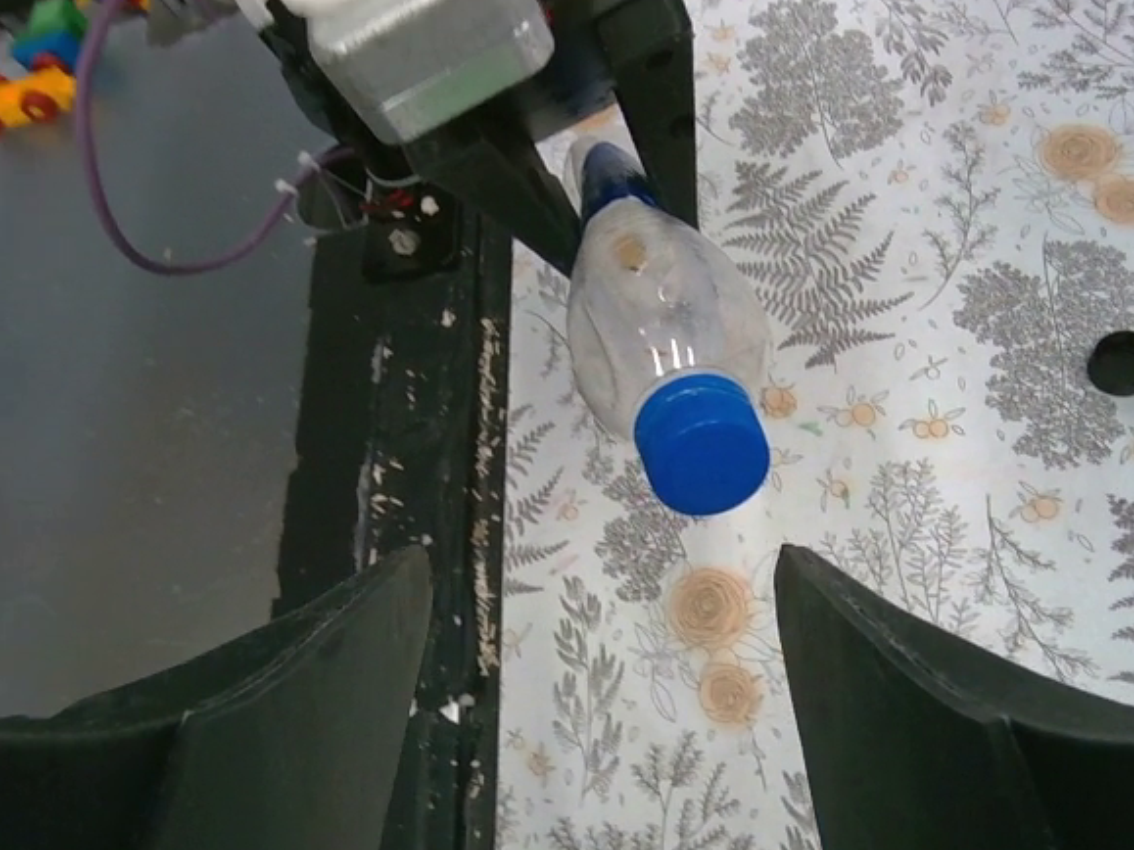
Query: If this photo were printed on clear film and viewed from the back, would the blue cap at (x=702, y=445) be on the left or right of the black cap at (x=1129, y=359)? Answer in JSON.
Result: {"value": "right"}
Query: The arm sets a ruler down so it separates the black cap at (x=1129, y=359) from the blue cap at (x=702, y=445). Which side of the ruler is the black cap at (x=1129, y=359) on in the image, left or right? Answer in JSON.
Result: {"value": "right"}
